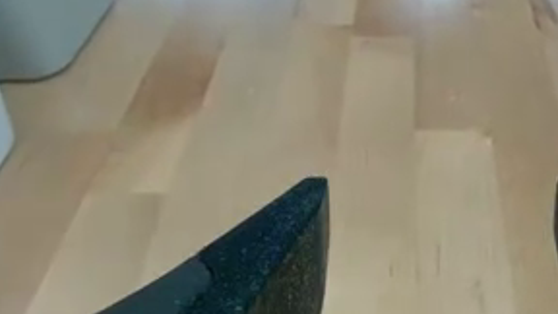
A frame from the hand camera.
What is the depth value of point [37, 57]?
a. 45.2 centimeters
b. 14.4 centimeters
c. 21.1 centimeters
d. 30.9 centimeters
a. 45.2 centimeters
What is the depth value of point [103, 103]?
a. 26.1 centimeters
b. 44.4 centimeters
b. 44.4 centimeters
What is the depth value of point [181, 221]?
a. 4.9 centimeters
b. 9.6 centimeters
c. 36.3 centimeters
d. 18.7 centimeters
c. 36.3 centimeters
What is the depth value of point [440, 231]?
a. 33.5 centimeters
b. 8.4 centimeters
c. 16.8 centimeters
a. 33.5 centimeters
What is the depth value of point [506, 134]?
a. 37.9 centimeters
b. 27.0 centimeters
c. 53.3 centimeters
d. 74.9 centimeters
a. 37.9 centimeters
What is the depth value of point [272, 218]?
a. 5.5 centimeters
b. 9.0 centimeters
b. 9.0 centimeters
